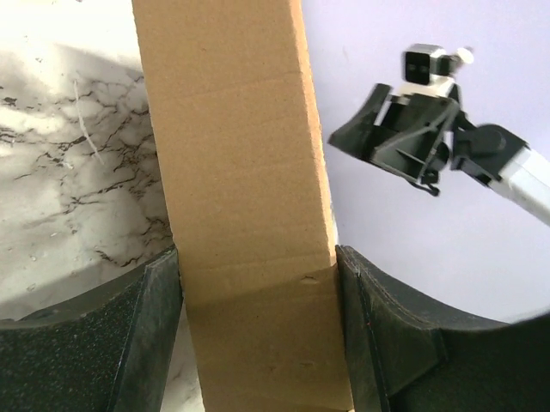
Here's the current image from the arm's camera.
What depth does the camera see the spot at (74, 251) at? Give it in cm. 15.3 centimeters.
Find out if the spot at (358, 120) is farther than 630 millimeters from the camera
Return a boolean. False
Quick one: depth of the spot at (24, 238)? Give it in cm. 13.4 centimeters.
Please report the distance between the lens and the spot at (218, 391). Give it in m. 0.130 meters.
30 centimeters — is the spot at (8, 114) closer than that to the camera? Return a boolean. True
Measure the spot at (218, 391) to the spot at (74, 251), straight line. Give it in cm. 9.1 centimeters.
